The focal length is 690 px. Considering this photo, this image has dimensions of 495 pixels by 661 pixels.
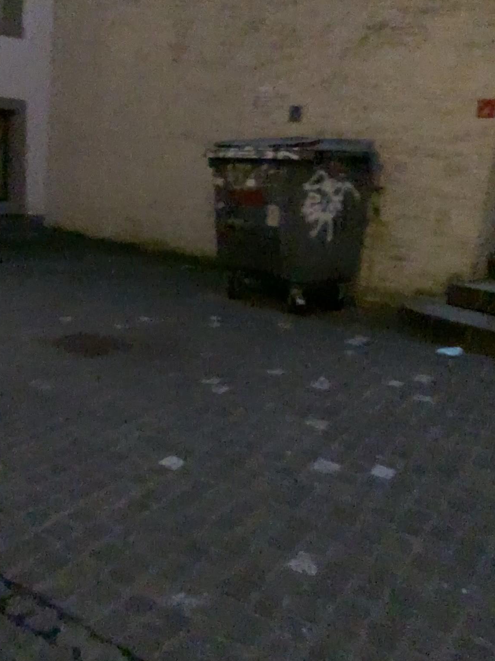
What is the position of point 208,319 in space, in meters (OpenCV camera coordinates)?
(-0.28, -0.08, 4.98)

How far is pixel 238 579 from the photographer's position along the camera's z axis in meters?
2.24

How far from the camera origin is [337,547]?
240 cm

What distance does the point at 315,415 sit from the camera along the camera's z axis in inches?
135

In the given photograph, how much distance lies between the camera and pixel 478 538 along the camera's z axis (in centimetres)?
247

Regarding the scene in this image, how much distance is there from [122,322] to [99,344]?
1.74 feet

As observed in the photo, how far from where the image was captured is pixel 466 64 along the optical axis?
4.72 meters

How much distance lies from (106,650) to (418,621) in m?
0.90

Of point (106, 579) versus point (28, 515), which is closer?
point (106, 579)

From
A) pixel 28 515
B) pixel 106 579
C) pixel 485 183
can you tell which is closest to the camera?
pixel 106 579

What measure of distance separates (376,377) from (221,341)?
42.4 inches

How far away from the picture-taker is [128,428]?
325 cm

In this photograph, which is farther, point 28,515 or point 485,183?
point 485,183

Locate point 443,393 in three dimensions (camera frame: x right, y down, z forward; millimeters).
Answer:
(1045, 332, 3718)

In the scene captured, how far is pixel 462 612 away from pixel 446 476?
82cm

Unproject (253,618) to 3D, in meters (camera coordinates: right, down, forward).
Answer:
(0.02, 0.84, 2.07)

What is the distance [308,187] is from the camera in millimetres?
4865

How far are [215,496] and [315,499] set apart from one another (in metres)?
0.38

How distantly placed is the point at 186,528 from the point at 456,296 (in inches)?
116

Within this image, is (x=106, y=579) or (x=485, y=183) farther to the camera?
(x=485, y=183)

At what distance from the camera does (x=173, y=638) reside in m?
2.00

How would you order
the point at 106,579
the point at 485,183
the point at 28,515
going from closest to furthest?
1. the point at 106,579
2. the point at 28,515
3. the point at 485,183

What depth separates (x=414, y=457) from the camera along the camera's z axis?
302cm
